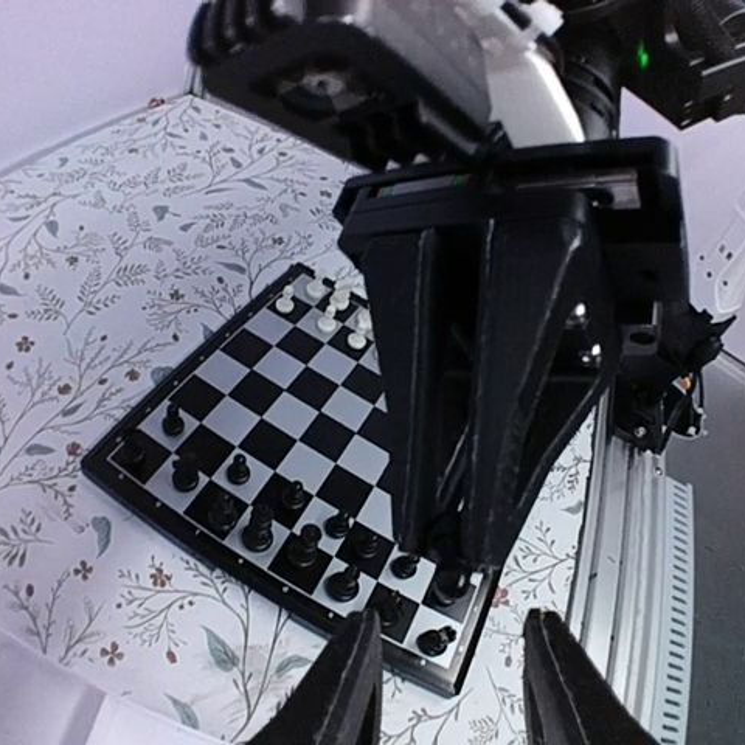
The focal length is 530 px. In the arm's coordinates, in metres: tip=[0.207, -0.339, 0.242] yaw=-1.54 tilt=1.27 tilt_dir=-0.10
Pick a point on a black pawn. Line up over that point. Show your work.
Black pawn: at (236, 472)
Where the gripper would land: (293, 728)
Error right in the picture ≈ -0.063 m
Error up in the picture ≈ 0.149 m
Picture right, in the arm's axes = (cos(yaw), sin(yaw)) = (cos(-1.54), sin(-1.54)) = (0.031, -1.000)
Picture up, in the arm's axes = (-sin(yaw), cos(yaw)) = (1.000, 0.031)
Move = error right × picture right + error up × picture up = -0.063 × (0.031, -1.000) + 0.149 × (1.000, 0.031) = (0.147, 0.068) m
New position = tip + move = (0.207, -0.339) + (0.147, 0.068) = (0.354, -0.271) m
Length of the move = √(0.147² + 0.068²) = 0.162 m
Lined up before moving (within 0.02 m)? 0.162 ≥ 0.02, so no
